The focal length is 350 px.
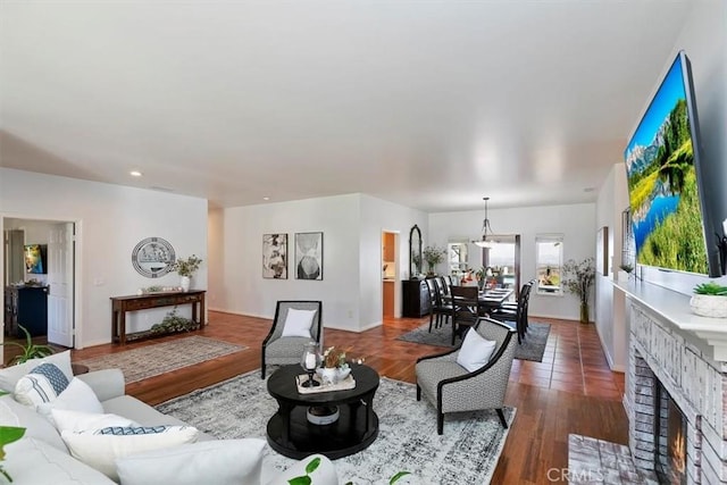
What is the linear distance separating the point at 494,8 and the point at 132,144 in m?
3.72

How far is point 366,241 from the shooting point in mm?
6812

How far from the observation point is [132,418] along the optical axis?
2.21 metres

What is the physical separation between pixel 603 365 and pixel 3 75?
6.56 m

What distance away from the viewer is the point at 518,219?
27.9 ft

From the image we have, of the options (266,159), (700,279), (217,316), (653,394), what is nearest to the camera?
(700,279)

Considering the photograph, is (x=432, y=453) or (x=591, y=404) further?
(x=591, y=404)

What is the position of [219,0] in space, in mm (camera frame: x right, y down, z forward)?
(-653, -1100, 1601)

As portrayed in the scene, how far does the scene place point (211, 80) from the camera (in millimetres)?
2346

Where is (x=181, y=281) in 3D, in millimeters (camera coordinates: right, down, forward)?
(-3525, 747, 6805)

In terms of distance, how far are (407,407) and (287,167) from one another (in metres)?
3.21

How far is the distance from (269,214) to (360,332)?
3.36 meters

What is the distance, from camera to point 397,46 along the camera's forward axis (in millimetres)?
1953

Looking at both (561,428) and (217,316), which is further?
(217,316)

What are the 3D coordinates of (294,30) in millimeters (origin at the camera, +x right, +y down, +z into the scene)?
(-356, -1099, 1821)

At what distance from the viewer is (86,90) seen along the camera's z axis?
8.23 feet

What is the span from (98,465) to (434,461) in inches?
79.4

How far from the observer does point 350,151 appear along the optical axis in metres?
3.97

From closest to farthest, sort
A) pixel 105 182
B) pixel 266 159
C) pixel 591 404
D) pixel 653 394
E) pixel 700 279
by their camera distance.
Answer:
pixel 700 279 → pixel 653 394 → pixel 591 404 → pixel 266 159 → pixel 105 182

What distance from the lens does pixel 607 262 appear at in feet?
17.1

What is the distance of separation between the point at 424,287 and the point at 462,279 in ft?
3.67

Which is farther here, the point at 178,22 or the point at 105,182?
the point at 105,182

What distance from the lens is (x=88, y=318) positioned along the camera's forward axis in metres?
5.56
